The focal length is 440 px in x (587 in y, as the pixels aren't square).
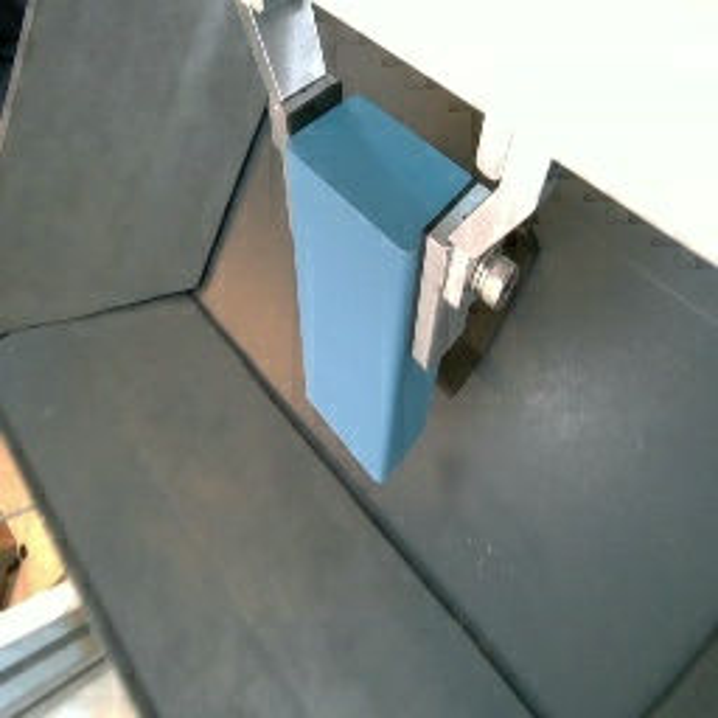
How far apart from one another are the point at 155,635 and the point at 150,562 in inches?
1.81

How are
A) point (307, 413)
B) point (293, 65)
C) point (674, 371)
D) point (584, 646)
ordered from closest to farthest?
point (293, 65) < point (674, 371) < point (584, 646) < point (307, 413)

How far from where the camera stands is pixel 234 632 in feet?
1.162

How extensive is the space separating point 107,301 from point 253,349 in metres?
0.175

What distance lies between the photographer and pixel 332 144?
13.4 centimetres

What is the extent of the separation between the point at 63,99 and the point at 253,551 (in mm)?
371

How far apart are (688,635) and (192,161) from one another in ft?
1.701

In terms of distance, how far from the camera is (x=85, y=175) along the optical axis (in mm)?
443

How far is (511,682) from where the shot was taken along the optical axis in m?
0.352

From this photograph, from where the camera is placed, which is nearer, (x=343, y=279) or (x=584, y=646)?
(x=343, y=279)

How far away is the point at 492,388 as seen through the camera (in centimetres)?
35.5

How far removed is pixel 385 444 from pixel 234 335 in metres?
0.346

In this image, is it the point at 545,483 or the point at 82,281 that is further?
the point at 82,281

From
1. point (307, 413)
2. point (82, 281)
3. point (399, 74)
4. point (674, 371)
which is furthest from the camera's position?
point (82, 281)

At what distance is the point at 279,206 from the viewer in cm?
45.0

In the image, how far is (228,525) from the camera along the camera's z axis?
15.39 inches

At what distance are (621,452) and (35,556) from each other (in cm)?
259.5

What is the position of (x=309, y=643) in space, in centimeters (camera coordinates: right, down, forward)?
(-3.3, 17.3, 35.2)

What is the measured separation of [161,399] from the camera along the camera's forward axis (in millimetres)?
445

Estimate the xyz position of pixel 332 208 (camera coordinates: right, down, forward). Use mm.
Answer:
(-5, -33, 129)

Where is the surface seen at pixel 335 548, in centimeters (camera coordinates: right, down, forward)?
(-1.4, 12.5, 38.5)

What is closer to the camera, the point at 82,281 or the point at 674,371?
the point at 674,371

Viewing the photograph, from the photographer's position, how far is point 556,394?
334 millimetres
